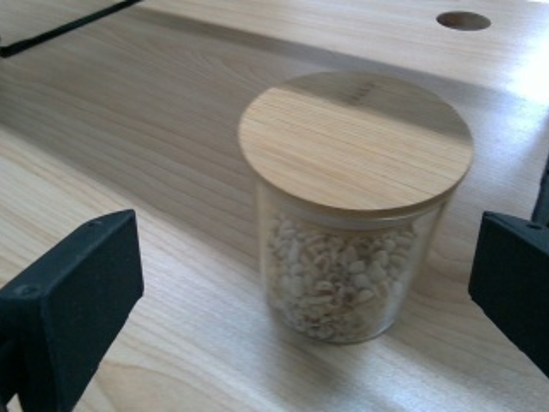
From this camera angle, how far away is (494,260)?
8.6 cm

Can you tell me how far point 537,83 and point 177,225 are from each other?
284mm

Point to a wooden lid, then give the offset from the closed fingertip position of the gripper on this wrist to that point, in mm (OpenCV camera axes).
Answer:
(350, 206), offset (10, -6, -23)

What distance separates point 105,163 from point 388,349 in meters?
0.193

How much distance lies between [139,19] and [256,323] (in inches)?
14.89

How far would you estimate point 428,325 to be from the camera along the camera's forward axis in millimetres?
153

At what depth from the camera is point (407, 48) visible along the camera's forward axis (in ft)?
1.074

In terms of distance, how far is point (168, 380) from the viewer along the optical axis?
14.2 cm

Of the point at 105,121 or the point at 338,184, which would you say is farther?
the point at 105,121

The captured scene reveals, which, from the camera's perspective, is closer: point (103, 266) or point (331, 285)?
point (103, 266)

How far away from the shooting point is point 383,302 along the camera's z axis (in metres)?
0.130

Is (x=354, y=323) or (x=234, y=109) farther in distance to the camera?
(x=234, y=109)

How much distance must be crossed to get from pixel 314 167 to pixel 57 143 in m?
0.222

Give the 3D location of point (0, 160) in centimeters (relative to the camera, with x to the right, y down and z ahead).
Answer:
(-17.9, -3.0, 24.1)

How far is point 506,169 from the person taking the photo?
8.54 inches

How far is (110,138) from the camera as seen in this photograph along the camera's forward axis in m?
0.253

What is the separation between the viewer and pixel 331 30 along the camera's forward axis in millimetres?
360

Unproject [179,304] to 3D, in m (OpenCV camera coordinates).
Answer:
(-0.042, 0.044, 0.164)
